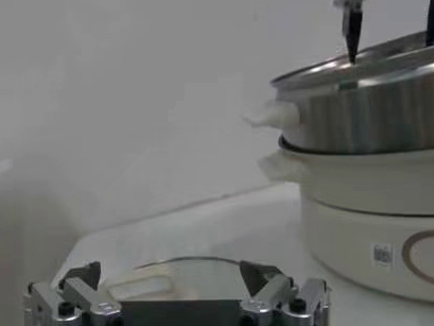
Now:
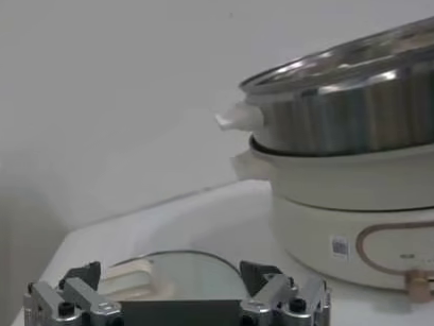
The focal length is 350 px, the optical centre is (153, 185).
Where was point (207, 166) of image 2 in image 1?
[226, 171]
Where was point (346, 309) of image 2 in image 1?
[388, 324]
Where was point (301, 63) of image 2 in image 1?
[335, 63]
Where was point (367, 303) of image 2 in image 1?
[412, 317]
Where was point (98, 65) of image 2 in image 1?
[117, 64]
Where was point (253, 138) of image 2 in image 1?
[283, 138]
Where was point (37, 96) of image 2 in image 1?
[54, 94]
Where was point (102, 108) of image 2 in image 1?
[120, 109]
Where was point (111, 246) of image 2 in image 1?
[126, 251]
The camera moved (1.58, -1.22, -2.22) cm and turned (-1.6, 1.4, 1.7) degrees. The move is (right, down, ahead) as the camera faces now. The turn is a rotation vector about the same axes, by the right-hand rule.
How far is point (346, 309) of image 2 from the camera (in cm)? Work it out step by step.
Match in image 1: (388, 324)
Lens distortion: small
With the camera's turn undone = (388, 324) rotated by (1.6, -1.4, -1.7) degrees = (377, 304)
Parallax in x = 377 - 346 = 31 px
Pixels from centre = 377 - 153 = 224 px
Depth = (focal length * move right - pixels from centre * move ahead) / parallax = (350 * 1.58 - 224 * (-2.22)) / 31 = (553 - (-497.28)) / 31 = 1050.28 / 31 = 33.9 cm
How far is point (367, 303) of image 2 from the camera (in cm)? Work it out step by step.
Match in image 1: (412, 317)
Lens distortion: too large to triangulate
Depth: about 33.0 cm
